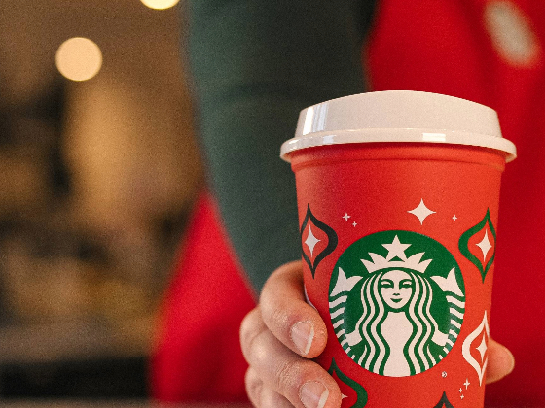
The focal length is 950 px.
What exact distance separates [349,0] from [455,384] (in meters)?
0.39

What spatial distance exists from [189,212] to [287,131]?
6.46 m

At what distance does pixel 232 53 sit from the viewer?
653 mm

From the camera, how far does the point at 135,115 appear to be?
6.93 m

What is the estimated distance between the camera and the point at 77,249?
15.8ft

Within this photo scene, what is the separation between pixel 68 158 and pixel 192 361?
4.06 metres

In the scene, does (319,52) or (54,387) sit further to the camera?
(54,387)

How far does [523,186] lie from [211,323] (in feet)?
1.06

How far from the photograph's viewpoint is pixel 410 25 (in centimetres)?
82

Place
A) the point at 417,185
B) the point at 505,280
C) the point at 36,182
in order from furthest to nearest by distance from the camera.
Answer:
1. the point at 36,182
2. the point at 505,280
3. the point at 417,185

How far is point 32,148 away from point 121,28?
1916mm

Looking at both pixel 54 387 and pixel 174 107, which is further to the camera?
pixel 174 107

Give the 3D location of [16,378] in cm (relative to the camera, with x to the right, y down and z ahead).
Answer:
(-63, 44, 247)

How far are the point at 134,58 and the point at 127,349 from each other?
3.91 m

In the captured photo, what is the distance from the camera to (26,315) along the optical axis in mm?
3760

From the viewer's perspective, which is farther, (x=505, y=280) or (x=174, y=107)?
(x=174, y=107)

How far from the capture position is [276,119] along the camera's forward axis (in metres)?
0.61

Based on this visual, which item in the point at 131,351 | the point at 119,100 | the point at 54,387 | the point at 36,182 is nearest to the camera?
the point at 54,387

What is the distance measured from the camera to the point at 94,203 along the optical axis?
598cm

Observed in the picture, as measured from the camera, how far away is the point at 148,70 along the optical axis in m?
7.00

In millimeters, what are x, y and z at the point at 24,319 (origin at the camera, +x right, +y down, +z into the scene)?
(-885, 418, 3577)

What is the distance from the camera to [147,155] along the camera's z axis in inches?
278

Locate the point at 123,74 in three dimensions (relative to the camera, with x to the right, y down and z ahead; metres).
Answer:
(-1.01, -0.89, 6.73)
